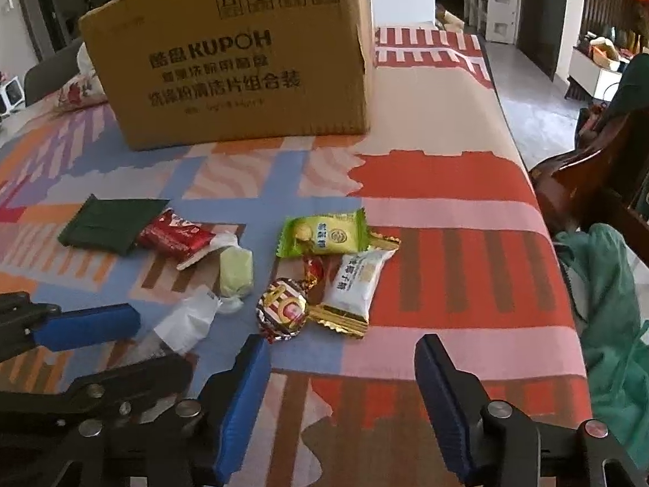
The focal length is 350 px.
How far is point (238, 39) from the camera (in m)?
0.198
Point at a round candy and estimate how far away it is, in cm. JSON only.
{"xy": [281, 311], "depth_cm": 14.2}
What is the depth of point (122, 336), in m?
0.147
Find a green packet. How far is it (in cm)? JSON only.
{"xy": [331, 232], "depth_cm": 17.5}
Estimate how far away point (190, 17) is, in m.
0.183
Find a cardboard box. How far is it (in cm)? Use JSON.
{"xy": [258, 43], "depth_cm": 20.0}
